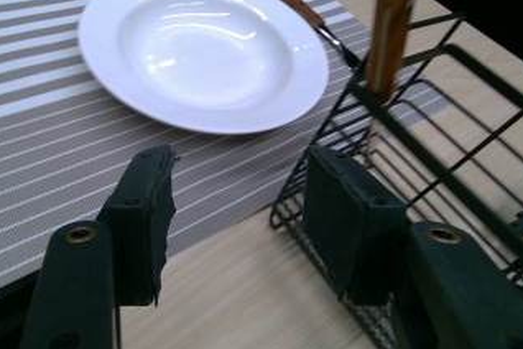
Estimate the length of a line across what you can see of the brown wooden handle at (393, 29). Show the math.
Actual size ~ 1.1 cm
Edge pixels: (374, 27), (406, 31)
Size in pixels = sqrt((406 - 374)**2 + (31 - 27)**2) = 32 px
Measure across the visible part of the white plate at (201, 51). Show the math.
Actual size ~ 20.5 cm
Edge pixels: (79, 22), (327, 83)
Size in pixels = sqrt((327 - 79)**2 + (83 - 22)**2) = 255 px
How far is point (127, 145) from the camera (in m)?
0.265
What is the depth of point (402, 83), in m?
0.368
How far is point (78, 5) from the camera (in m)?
0.351
